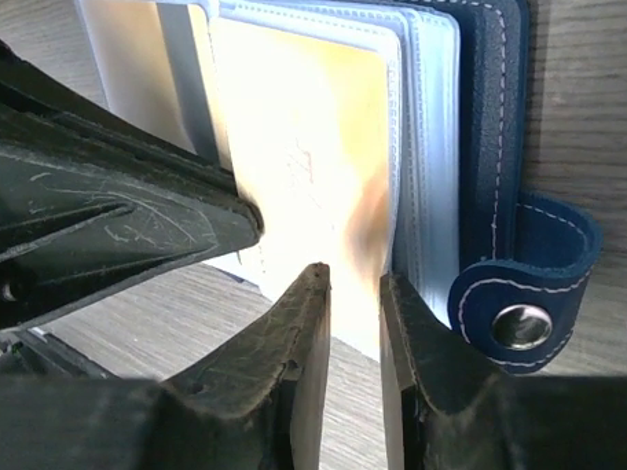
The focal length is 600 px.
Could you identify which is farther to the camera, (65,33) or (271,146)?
(65,33)

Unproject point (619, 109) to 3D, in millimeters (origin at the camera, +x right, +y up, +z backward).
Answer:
(54, 22, -100)

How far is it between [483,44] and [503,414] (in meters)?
0.088

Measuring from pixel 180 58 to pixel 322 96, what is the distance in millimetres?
60

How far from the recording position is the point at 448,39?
0.107 m

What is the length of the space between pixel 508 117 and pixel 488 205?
1.9cm

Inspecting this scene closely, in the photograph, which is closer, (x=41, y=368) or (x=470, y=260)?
(x=470, y=260)

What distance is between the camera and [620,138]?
10.2 centimetres

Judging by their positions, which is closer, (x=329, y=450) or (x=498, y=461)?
(x=498, y=461)

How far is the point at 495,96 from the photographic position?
0.362 feet

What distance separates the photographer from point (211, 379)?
0.078m

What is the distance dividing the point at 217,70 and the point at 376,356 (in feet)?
0.290

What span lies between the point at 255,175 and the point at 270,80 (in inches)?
1.21

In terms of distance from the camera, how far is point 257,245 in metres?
0.182

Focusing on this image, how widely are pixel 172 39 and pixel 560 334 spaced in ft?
0.435

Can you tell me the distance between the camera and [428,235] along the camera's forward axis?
131 millimetres

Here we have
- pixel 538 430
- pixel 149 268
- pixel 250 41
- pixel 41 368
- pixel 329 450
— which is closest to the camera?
pixel 538 430

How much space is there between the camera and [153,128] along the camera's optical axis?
0.676 feet

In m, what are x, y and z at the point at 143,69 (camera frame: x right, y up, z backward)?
(-0.054, 0.053, -0.193)

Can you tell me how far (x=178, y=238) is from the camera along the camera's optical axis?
0.581 feet

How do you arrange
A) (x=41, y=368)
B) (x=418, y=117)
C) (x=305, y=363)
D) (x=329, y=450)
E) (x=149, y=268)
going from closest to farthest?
1. (x=305, y=363)
2. (x=418, y=117)
3. (x=149, y=268)
4. (x=329, y=450)
5. (x=41, y=368)

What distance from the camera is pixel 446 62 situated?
10.9 cm

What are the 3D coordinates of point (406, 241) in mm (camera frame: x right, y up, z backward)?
(22, -1, -137)
